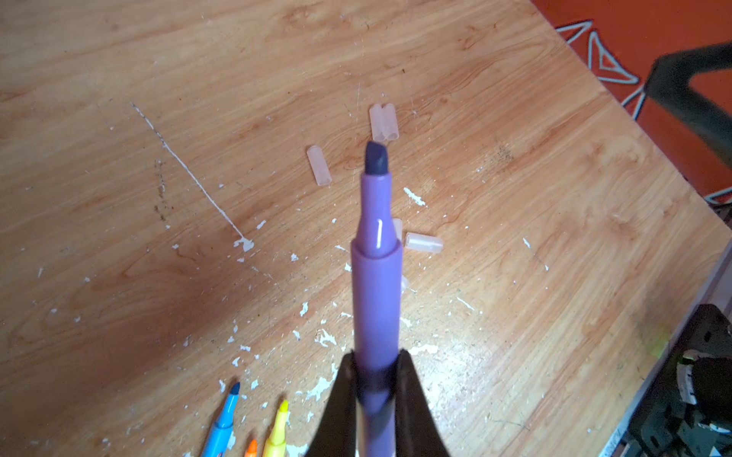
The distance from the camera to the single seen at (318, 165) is 27 cm.
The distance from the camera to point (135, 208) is 23 cm.
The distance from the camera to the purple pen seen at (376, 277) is 7 cm.
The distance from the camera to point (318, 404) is 21 cm.
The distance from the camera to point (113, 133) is 24 cm.
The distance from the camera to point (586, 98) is 39 cm.
